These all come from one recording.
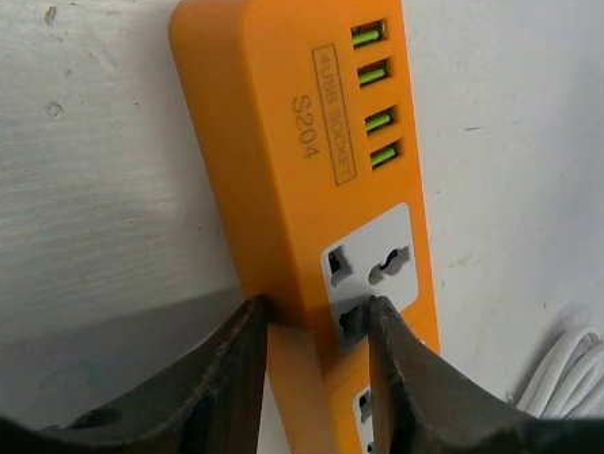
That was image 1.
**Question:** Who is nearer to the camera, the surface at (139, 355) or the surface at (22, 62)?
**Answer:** the surface at (22, 62)

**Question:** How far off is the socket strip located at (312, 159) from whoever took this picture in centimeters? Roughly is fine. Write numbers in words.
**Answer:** twelve centimetres

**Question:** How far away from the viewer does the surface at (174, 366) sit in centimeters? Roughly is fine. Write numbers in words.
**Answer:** ten centimetres

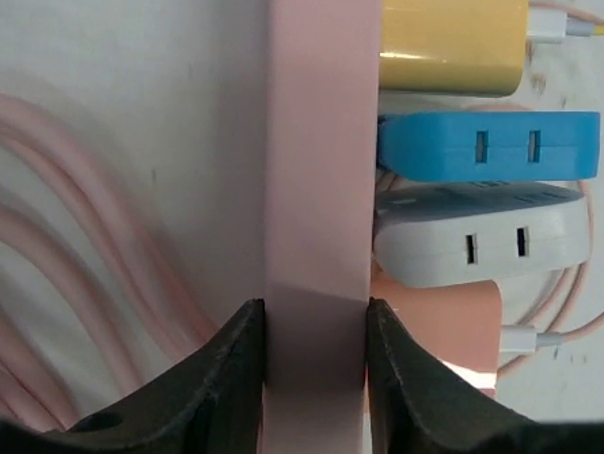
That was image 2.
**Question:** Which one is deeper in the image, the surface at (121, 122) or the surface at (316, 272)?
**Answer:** the surface at (121, 122)

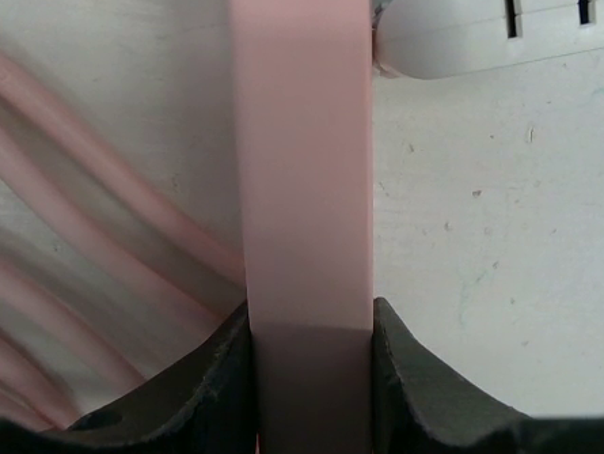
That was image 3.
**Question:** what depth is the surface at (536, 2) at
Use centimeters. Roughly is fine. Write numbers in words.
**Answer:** eight centimetres

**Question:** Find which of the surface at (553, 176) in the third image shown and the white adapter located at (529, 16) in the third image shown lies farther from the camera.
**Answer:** the surface at (553, 176) in the third image shown

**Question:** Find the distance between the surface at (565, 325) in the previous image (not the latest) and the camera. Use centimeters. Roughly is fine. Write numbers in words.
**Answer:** twenty-three centimetres

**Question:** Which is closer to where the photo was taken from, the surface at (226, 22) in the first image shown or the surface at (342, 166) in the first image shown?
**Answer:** the surface at (226, 22) in the first image shown

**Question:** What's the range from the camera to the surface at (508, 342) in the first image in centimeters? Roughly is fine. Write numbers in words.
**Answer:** twenty-eight centimetres

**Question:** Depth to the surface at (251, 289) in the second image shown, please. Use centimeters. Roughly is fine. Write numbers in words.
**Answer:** eighteen centimetres

